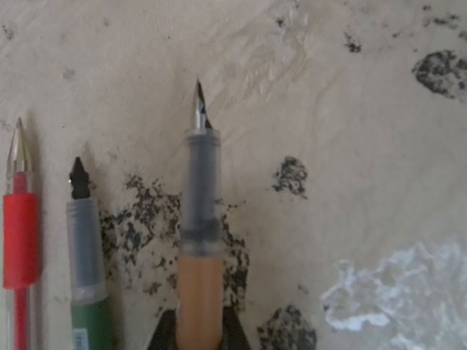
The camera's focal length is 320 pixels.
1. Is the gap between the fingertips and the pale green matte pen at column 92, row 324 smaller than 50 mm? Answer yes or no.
yes
